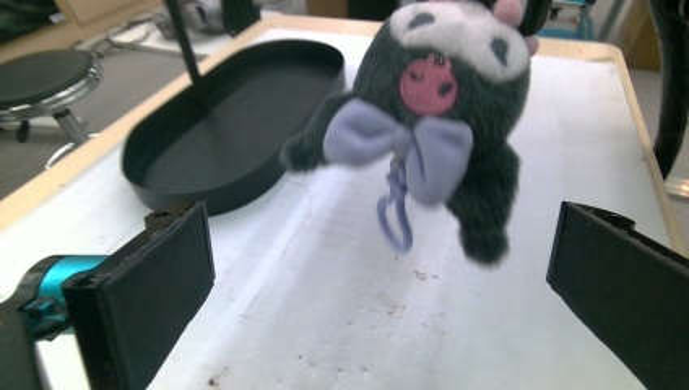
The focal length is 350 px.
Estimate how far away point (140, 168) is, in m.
0.330
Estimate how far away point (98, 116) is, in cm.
166.0
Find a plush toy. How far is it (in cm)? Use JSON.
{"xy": [429, 109], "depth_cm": 11.4}
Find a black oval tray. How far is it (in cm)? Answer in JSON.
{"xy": [202, 150], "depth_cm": 35.7}
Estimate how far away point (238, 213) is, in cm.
29.5
